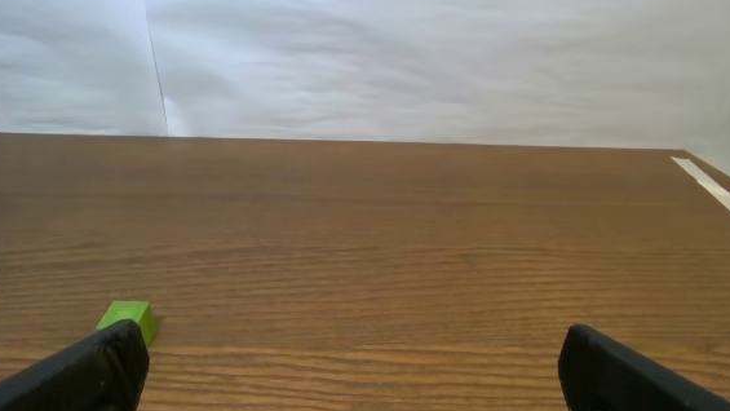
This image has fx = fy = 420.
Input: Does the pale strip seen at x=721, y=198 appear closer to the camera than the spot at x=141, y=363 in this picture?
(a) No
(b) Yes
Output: a
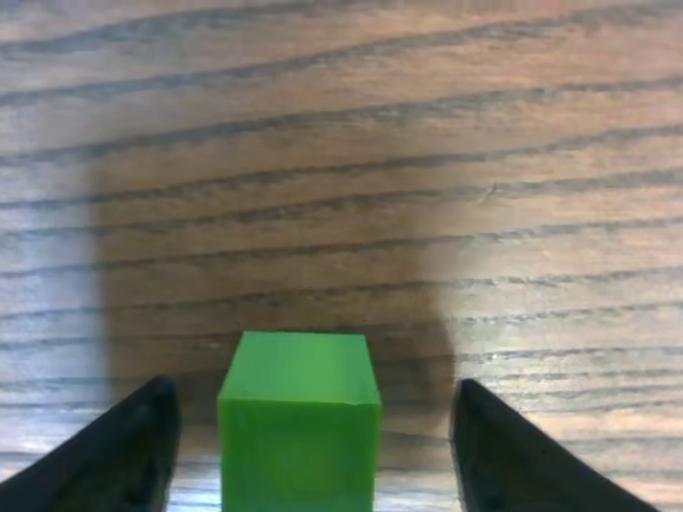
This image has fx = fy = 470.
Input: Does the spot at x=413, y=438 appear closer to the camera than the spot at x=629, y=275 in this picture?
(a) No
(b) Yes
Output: b
